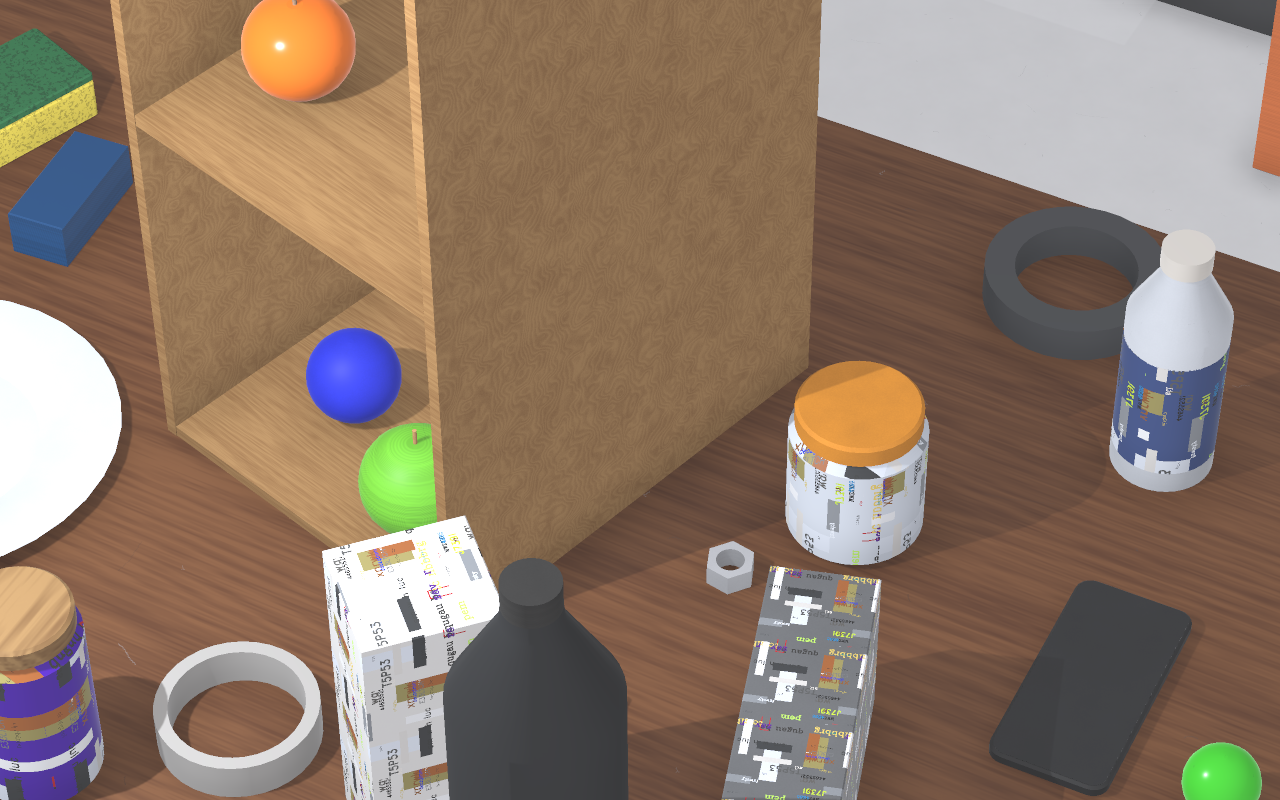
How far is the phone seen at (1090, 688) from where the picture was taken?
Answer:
2.07 m
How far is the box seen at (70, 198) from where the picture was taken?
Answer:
2.33 m
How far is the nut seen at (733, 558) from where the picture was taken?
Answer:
2.15 m
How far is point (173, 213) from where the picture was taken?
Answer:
2.12 m
